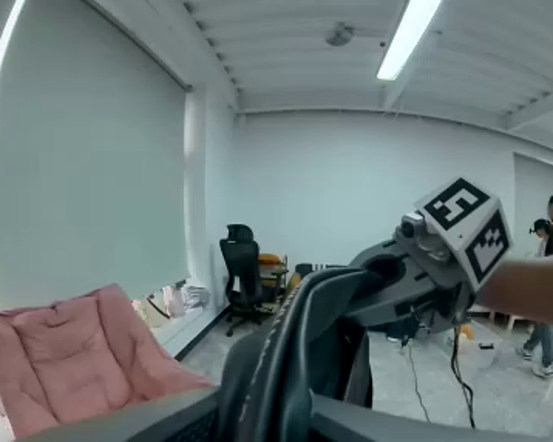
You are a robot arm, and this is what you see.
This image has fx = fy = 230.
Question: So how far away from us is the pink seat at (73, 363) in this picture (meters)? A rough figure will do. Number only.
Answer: 0.6

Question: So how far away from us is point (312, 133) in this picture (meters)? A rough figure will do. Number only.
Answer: 3.3

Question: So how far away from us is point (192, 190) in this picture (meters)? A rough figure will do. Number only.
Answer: 2.3

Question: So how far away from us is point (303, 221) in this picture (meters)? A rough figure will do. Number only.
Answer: 3.2

